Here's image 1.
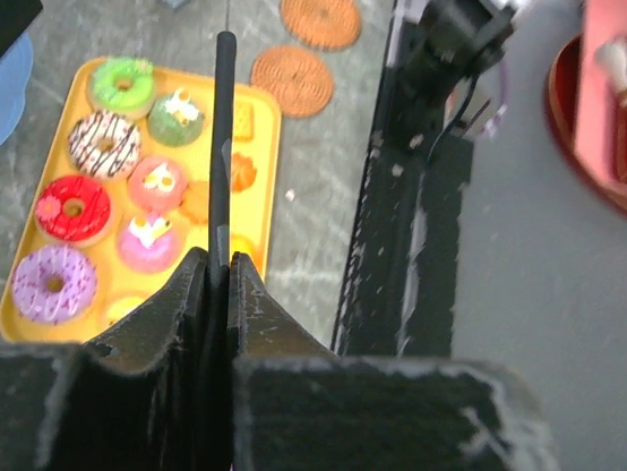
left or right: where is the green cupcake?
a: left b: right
a
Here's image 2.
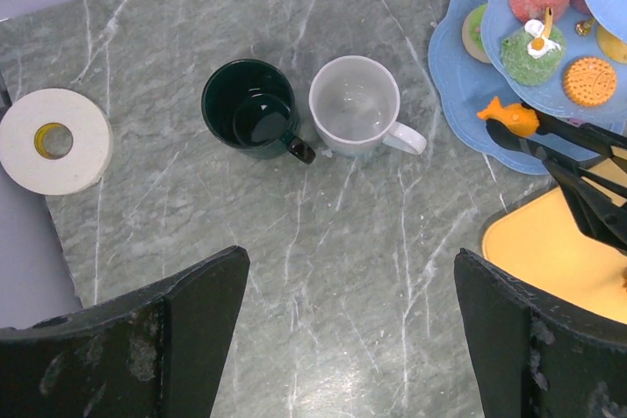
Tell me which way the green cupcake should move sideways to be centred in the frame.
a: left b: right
a
